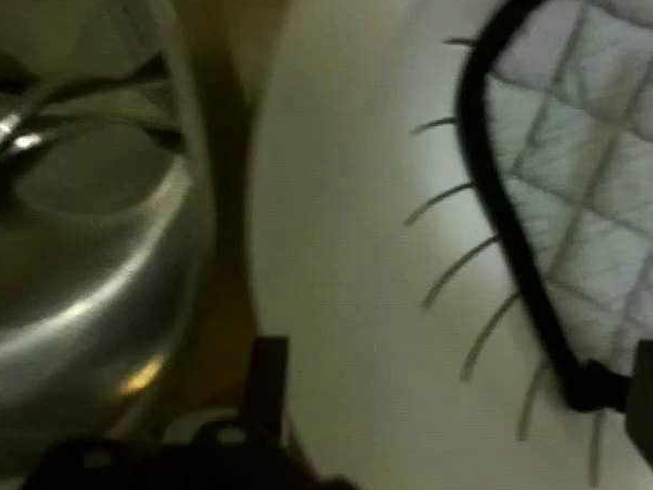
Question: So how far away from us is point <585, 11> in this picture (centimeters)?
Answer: Estimated at 26.7 centimetres.

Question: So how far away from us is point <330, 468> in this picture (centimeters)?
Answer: Estimated at 21.5 centimetres.

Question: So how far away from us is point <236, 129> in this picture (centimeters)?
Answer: Estimated at 26.2 centimetres.

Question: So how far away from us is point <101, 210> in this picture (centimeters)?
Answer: Estimated at 38.5 centimetres.

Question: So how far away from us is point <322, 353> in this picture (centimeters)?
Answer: Estimated at 21.6 centimetres.

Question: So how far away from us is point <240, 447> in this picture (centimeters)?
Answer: Estimated at 11.5 centimetres.

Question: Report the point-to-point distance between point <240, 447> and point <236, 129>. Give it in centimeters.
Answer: My estimate is 16.3 centimetres.

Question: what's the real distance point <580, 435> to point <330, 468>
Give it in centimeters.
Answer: About 10.9 centimetres apart.

